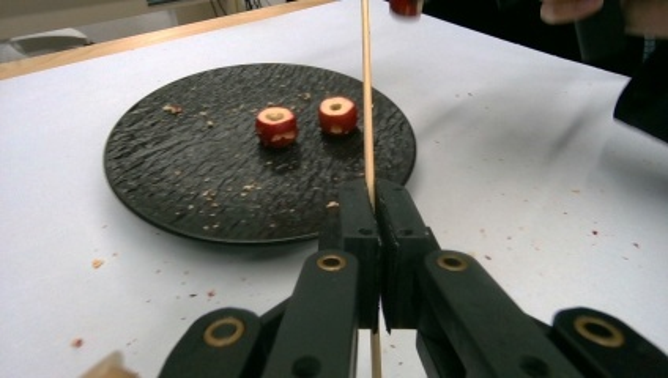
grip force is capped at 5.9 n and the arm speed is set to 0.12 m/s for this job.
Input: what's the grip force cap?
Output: 5.9 n
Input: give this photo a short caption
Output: gripper holding a skewer by a black plate
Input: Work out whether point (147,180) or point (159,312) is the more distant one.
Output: Probably point (147,180).
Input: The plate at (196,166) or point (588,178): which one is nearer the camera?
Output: The plate at (196,166) is closer.
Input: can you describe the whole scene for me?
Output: a black gripper is holding a thin wooden stick upright over a white table. behind it is a round, dark textured plate with two small red pieces that have pale tops with holes in them. crumbs are scattered on the plate and table, and part of a hand shows at the top right.
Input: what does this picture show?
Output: a black gripper holds a thin wooden stick in front of a dark round plate with two small red and pale pieces on it.
